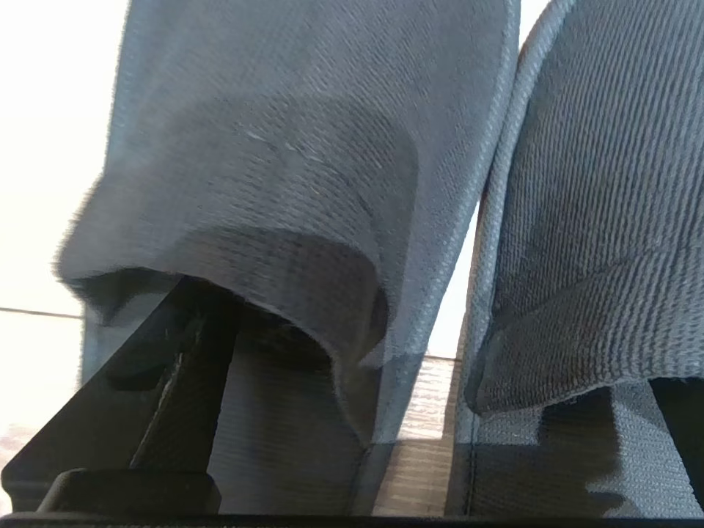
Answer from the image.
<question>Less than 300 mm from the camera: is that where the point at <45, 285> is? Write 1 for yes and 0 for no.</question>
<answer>1</answer>
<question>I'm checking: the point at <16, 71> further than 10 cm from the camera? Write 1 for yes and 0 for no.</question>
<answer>1</answer>
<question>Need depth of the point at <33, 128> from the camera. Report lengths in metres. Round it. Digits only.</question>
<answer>0.13</answer>
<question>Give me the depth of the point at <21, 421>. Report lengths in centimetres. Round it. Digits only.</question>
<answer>13</answer>
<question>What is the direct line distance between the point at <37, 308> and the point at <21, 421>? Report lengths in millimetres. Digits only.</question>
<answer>29</answer>
